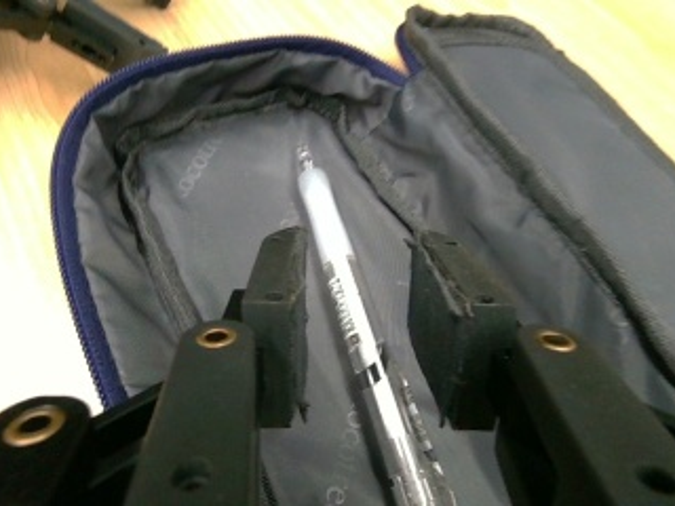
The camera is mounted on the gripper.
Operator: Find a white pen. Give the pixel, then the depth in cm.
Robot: (340,285), 15.3 cm
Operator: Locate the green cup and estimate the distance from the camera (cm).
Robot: Can't see any green cup
